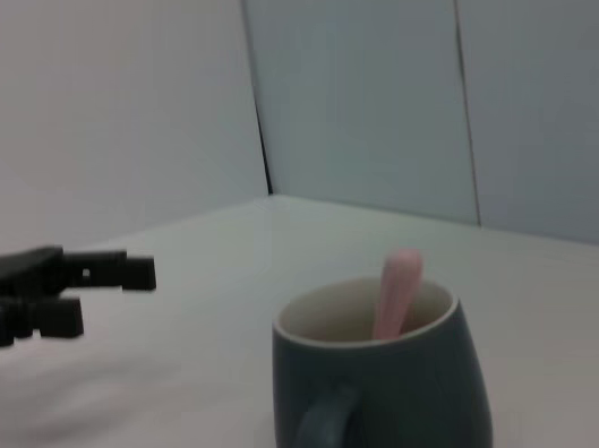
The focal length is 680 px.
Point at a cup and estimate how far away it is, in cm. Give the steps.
Pixel: (350, 390)
Opposite edges: (273, 363), (477, 363)
Span in pixels = 477 - 273 = 204 px
Actual span ≈ 8.3 cm
Distance from the camera = focal length × actual span / span in pixels = 680 × 8.3 / 204 = 27.7 cm
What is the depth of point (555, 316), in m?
0.47
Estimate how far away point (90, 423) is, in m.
0.40
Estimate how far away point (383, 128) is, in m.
0.78
